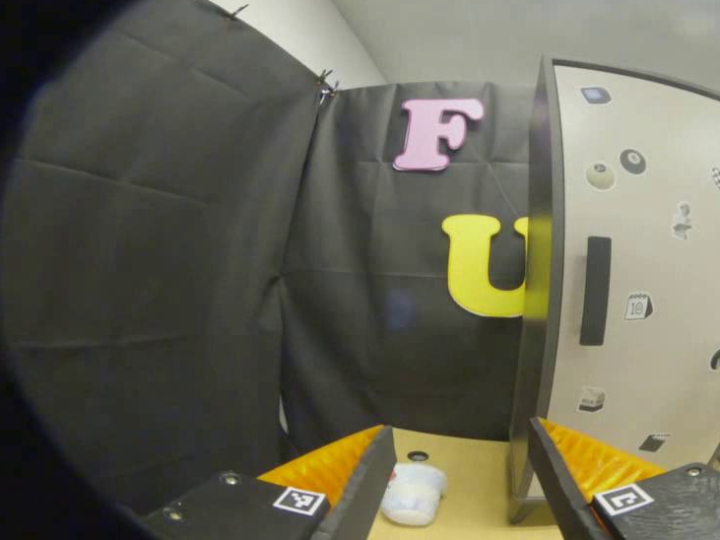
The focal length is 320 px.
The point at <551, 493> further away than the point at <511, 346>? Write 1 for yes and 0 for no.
0

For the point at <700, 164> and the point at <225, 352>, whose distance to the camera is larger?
Farther: the point at <225, 352>

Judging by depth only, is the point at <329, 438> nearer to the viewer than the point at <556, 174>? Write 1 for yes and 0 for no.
0

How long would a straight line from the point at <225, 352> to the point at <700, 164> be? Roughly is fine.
Straight line: 1180 millimetres.

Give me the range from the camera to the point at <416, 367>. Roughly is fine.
About 871 millimetres from the camera.

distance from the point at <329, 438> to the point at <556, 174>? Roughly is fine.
roughly 1094 millimetres

